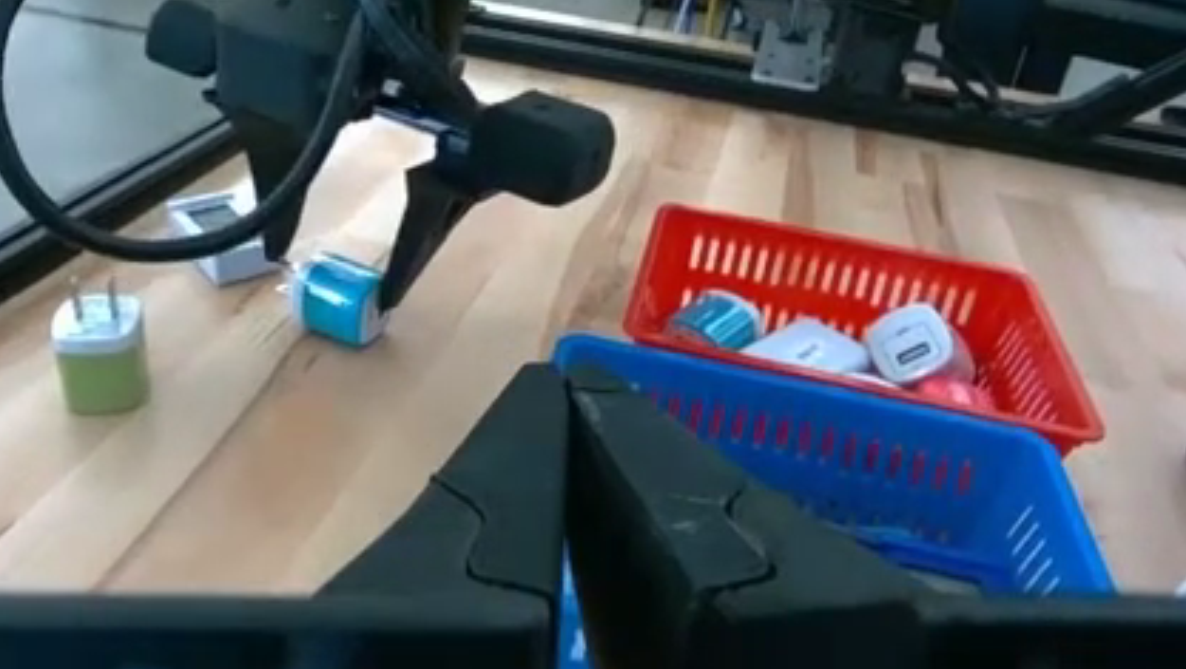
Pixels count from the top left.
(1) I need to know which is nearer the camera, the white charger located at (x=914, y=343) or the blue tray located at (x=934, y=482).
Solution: Should be the blue tray.
